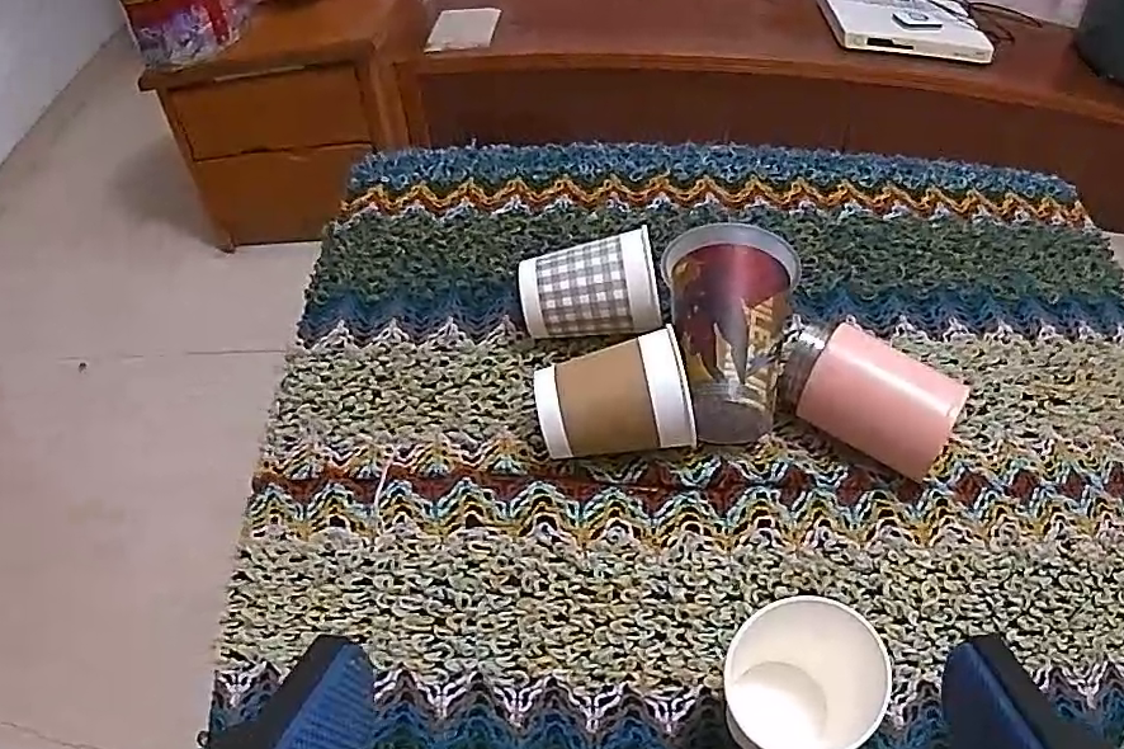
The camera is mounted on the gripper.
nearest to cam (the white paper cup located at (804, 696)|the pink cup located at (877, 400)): The white paper cup.
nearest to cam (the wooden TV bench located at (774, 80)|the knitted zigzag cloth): The knitted zigzag cloth.
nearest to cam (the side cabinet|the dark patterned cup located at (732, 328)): The dark patterned cup.
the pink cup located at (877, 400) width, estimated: 63mm.
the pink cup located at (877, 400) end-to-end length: 108mm.
